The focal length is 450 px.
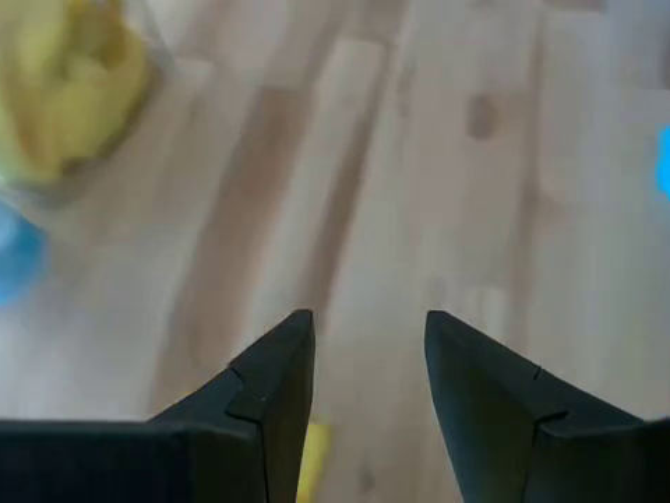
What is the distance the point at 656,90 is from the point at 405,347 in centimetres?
22.0

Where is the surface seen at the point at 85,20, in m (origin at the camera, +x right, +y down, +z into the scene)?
(-0.153, -0.142, 0.275)

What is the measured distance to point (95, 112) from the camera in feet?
0.942

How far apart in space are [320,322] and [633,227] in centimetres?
17.3

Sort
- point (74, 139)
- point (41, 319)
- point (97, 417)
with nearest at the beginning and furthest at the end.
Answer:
point (97, 417), point (41, 319), point (74, 139)

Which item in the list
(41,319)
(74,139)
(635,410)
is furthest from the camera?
(74,139)

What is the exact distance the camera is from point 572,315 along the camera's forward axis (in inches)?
8.79

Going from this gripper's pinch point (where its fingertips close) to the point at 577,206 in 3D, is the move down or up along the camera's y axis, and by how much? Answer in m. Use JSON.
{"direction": "up", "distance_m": 0.045}

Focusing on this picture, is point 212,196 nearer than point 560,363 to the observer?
No

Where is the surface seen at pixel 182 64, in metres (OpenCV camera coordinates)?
(-0.112, -0.137, 0.331)

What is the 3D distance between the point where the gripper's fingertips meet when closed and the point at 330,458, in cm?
12.6

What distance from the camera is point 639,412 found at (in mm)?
202

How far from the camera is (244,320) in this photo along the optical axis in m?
0.243

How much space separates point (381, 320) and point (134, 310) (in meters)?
0.138

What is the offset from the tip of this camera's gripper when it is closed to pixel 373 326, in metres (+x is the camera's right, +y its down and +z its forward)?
(0.010, 0.018, 0.124)

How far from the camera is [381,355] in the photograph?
226 millimetres

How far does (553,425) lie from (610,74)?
0.971 feet

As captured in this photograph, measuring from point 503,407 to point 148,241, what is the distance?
24.7 centimetres

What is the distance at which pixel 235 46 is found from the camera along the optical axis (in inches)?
13.09

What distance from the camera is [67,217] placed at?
28.6cm

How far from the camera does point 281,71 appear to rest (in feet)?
1.037

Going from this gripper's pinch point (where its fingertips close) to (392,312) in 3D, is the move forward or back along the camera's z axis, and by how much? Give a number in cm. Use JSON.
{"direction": "forward", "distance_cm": 12.6}

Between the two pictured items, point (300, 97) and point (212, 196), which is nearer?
point (212, 196)

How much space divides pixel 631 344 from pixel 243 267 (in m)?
0.201

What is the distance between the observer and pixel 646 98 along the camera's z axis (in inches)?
10.63

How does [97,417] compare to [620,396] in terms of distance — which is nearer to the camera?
[620,396]

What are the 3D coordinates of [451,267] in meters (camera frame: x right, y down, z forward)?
(0.062, 0.009, 0.241)
